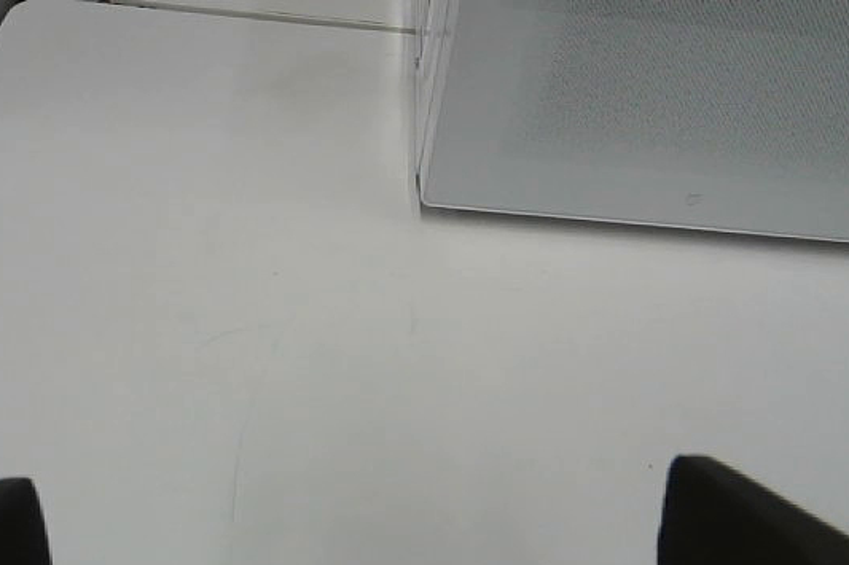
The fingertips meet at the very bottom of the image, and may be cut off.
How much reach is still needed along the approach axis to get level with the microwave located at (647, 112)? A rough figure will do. 39 cm
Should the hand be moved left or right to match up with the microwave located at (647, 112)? right
